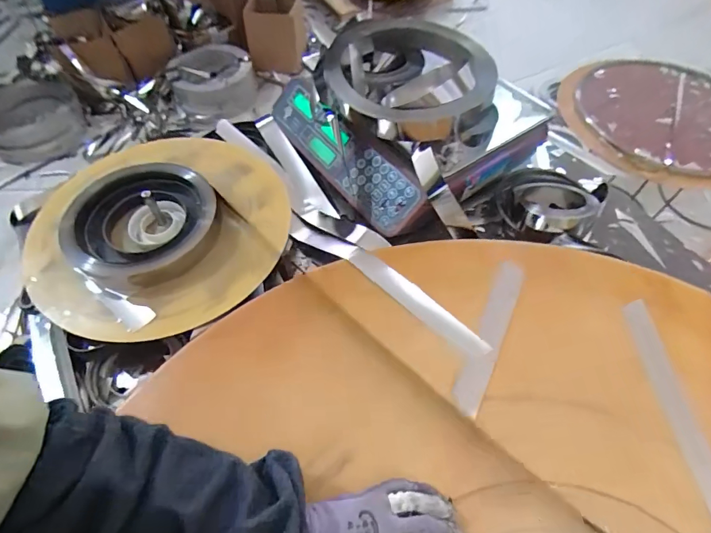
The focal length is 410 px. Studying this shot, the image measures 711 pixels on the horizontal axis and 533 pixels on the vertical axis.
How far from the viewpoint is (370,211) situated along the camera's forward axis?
58.8 cm

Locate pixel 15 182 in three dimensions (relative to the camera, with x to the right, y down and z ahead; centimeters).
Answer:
(-121.7, -30.2, 148.1)

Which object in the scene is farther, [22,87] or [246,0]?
[246,0]

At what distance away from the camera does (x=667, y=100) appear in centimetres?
126.4

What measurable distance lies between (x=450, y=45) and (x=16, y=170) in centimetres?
165.2

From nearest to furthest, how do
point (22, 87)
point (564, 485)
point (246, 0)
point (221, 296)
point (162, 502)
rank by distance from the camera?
point (162, 502), point (564, 485), point (221, 296), point (22, 87), point (246, 0)

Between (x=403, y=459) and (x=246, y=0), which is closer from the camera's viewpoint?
(x=403, y=459)

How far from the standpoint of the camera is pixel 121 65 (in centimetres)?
163.3

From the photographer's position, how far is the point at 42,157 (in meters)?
1.510

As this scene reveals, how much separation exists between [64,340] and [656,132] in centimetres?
139.6

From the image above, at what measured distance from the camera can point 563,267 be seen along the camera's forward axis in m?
0.498

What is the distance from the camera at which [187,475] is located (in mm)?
300

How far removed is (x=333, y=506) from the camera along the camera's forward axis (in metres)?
0.352

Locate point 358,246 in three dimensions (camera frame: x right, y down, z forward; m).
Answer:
(0.004, -0.027, 0.554)

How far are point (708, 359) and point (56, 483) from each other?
1.969ft

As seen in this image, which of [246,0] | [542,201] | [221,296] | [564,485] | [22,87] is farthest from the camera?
[246,0]

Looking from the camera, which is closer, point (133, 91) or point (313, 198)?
point (313, 198)

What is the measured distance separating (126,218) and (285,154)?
0.252 metres

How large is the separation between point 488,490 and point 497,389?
99 millimetres

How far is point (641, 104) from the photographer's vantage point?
1.270 meters

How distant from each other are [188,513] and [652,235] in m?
0.675

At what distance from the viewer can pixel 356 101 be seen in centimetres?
52.1

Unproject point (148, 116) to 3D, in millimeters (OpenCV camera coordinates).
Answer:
(-802, -584, 1606)
